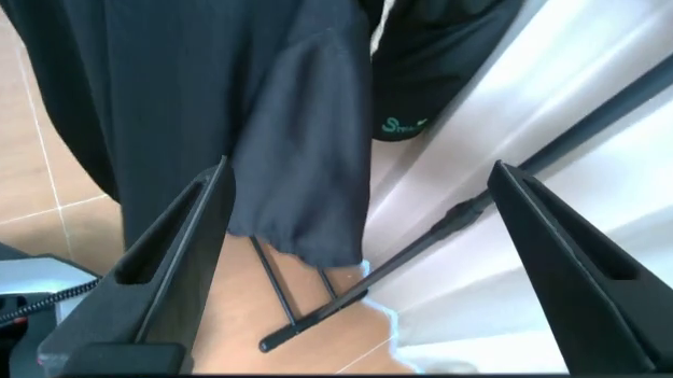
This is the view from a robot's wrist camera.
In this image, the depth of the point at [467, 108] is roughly 0.646 metres.
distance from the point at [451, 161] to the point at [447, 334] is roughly 0.581 metres
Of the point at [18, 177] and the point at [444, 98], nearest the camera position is the point at [444, 98].
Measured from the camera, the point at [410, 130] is 0.731 metres away.
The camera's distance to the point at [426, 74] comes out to 0.598 metres.
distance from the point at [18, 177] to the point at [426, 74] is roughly 1.226 metres
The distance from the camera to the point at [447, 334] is 1.042 metres.
